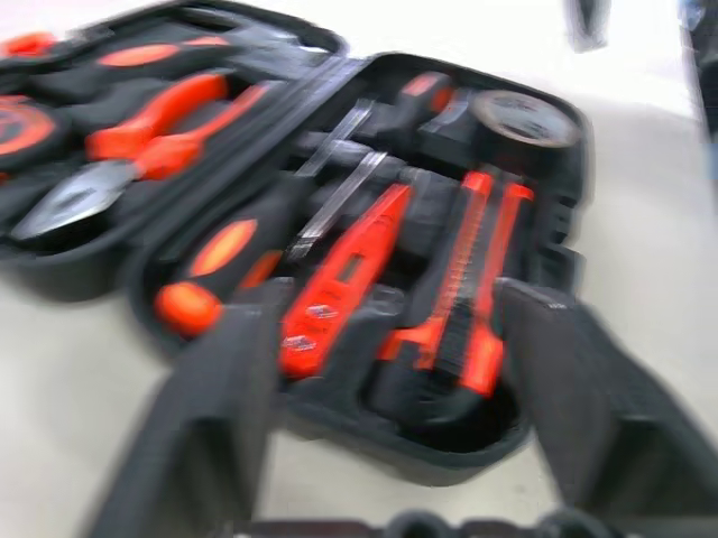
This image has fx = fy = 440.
Quick one: depth of the spot at pixel (447, 428)?
A: 3.0 inches B: 14.3 inches C: 8.5 inches D: 5.1 inches
D
Please compute the straight-line distance between the spot at pixel (302, 87) and the spot at pixel (473, 381).
A: 12.5 inches B: 7.2 inches C: 21.6 inches
B
Which one is more in the foreground, the spot at pixel (473, 381) or the spot at pixel (169, 151)?
A: the spot at pixel (169, 151) B: the spot at pixel (473, 381)
B
How far does the camera sit from the spot at pixel (302, 87)?
A: 9.5 inches B: 2.8 inches C: 5.2 inches
A
whats closer to the camera the spot at pixel (336, 109) or the spot at pixel (511, 285)
A: the spot at pixel (511, 285) B: the spot at pixel (336, 109)
A
Work out how far the spot at pixel (73, 52) is from the camera's viewpoint.
A: 2.6 inches B: 5.1 inches C: 9.7 inches D: 18.6 inches
C
